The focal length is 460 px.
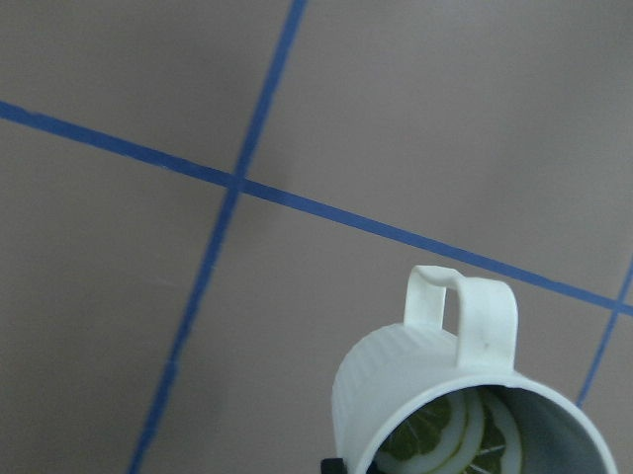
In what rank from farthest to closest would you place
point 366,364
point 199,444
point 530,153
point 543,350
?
point 543,350, point 530,153, point 199,444, point 366,364

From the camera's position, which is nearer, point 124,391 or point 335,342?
point 124,391

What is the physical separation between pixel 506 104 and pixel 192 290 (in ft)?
0.989

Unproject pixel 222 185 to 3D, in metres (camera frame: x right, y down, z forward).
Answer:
(-0.068, -0.039, 0.330)

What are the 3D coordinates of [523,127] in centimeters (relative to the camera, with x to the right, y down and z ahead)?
(18.1, -9.8, 40.3)

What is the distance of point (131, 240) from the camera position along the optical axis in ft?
1.047

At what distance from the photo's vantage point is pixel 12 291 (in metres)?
0.303

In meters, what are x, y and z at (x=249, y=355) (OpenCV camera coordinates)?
(-0.053, 0.092, 0.365)

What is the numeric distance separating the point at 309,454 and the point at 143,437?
14.0 cm

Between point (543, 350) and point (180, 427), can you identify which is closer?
point (180, 427)

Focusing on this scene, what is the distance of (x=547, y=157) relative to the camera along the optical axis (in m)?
0.418

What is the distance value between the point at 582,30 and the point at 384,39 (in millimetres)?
192

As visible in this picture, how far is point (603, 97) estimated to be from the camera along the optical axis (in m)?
0.423

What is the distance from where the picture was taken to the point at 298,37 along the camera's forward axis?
1.070 feet

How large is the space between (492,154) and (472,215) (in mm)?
55

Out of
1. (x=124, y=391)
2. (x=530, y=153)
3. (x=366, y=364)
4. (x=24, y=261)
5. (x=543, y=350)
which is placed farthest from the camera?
(x=543, y=350)

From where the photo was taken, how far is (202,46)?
0.308 metres

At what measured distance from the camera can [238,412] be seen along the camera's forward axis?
0.373 meters

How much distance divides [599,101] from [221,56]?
345 millimetres

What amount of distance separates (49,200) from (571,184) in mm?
435

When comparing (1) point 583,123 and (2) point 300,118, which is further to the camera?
(1) point 583,123

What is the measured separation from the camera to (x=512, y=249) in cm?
42.7

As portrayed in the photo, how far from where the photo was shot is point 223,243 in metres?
0.340
